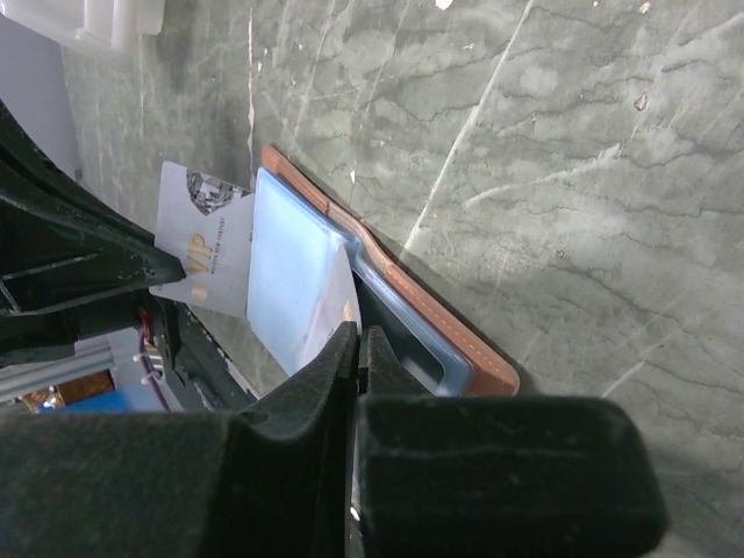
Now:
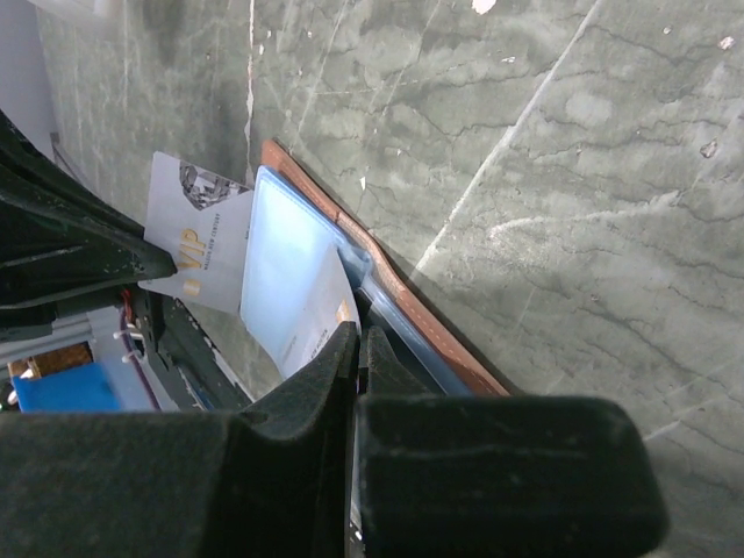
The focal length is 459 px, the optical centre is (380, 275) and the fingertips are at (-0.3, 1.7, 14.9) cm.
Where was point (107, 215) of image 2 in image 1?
[120, 224]
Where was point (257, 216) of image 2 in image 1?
[259, 218]
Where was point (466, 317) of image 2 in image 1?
[451, 290]
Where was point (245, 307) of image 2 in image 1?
[252, 310]
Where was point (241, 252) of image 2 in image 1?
[245, 255]
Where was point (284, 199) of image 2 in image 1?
[281, 199]
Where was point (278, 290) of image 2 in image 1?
[281, 290]
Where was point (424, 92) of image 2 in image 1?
[400, 85]
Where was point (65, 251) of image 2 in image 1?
[82, 258]
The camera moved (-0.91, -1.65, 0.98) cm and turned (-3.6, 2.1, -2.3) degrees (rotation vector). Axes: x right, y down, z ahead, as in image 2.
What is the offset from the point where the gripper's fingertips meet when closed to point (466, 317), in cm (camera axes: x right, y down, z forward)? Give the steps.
Same point in image 1: (451, 290)
Lens distortion: small
Corrected for the turn = (451, 290) rotated by (3.6, -2.1, 2.3) degrees = (434, 264)
Disparity in y = 264 - 317 = -53 px
Pixels from centre = 264 - 275 = -11 px
Depth = (focal length * move down - pixels from centre * move ahead) / disparity = (459 * (-1.65) - (-11) * 0.98) / (-53) = (-757.35 - (-10.78)) / (-53) = -746.57 / (-53) = 14.1 cm
Right of the camera = (x - centre x) * depth / focal length = (466 - 380) * 14.1 / 459 = 2.6 cm
Down from the camera = (y - centre y) * depth / focal length = (317 - 275) * 14.1 / 459 = 1.3 cm
From the fingertips = (right, down, depth) - fingertips = (2.6, 1.3, 14.1) - (-0.3, 1.7, 14.9) = (2.9, -0.4, -0.8) cm
Is that point where the fingertips would close? maybe
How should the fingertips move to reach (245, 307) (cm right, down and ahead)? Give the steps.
Same point in image 1: (252, 310)
Lens distortion: small
Corrected for the turn = (252, 310) rotated by (3.6, -2.1, 2.3) degrees = (233, 276)
Disparity in y = 276 - 307 = -31 px
Pixels from centre = 276 - 275 = 1 px
Depth = (focal length * move down - pixels from centre * move ahead) / disparity = (459 * (-1.65) - 1 * 0.98) / (-31) = (-757.35 - 0.98) / (-31) = -758.33 / (-31) = 24.5 cm
Right of the camera = (x - centre x) * depth / focal length = (245 - 380) * 24.5 / 459 = -7.2 cm
Down from the camera = (y - centre y) * depth / focal length = (307 - 275) * 24.5 / 459 = 1.7 cm
From the fingertips = (right, down, depth) - fingertips = (-7.2, 1.7, 24.5) - (-0.3, 1.7, 14.9) = (-6.9, 0.0, 9.6) cm
Is that point where the fingertips would close? no
